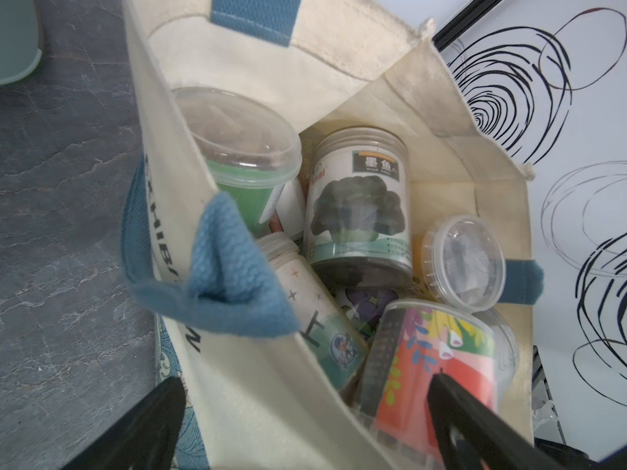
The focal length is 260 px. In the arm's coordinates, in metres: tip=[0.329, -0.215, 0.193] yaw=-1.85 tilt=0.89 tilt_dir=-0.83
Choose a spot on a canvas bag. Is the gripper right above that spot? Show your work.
Canvas bag: pixel (342, 69)
Where the gripper would land: (196, 342)
Gap right in the picture ≈ 0.024 m
Gap up in the picture ≈ 0.142 m
Picture right, in the arm's axes = (cos(yaw), sin(yaw)) = (cos(-1.85), sin(-1.85)) = (-0.276, -0.961)
Picture up, in the arm's axes = (-sin(yaw), cos(yaw)) = (0.961, -0.276)
Move = gap right × picture right + gap up × picture up = 0.024 × (-0.276, -0.961) + 0.142 × (0.961, -0.276) = (0.130, -0.062) m
Target = tip + move = (0.329, -0.215) + (0.130, -0.062) = (0.459, -0.277) m
Length of the move = √(0.130² + (-0.062)²) = 0.144 m
Lined up (within 0.02 m)? 0.144 ≥ 0.02, so no
